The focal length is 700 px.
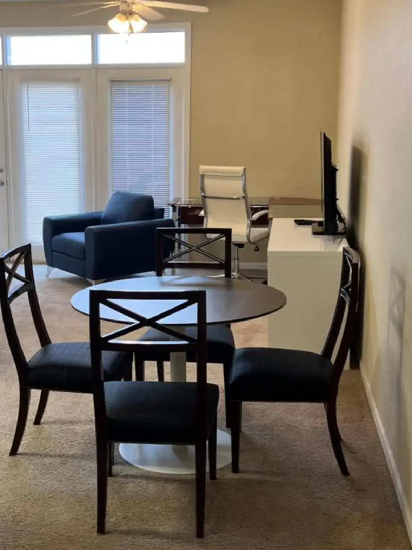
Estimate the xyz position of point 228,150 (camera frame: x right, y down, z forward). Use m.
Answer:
(0.22, -1.21, 6.83)

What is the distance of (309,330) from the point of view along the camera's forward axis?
4.17m

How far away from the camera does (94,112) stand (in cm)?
694

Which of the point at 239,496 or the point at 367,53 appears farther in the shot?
the point at 367,53

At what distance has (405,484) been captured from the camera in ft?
8.97

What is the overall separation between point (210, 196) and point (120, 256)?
3.44 feet

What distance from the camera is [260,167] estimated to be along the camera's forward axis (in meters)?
6.84

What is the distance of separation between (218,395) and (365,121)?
2.28m

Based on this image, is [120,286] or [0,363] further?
[0,363]

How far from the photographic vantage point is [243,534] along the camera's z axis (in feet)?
8.49

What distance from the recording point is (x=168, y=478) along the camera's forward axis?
2971mm

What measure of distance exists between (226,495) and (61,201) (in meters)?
4.92

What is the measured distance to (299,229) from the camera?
4.86 metres

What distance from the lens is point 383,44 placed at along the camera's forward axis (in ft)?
11.8

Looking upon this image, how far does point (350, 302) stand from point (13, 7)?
532 cm

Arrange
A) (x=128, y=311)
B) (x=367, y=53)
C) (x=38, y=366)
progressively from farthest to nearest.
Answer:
(x=367, y=53) > (x=38, y=366) > (x=128, y=311)

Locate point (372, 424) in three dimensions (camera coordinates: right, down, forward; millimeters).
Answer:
(812, 728, 3536)

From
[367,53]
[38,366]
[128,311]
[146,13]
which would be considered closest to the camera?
[128,311]

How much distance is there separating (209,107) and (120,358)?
4175 millimetres

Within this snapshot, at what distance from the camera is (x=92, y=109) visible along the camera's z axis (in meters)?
6.94

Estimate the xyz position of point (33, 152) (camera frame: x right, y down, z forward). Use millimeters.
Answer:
(-1785, -1271, 7100)

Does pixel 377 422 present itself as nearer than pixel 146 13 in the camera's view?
Yes

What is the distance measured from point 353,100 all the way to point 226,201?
1.48 m
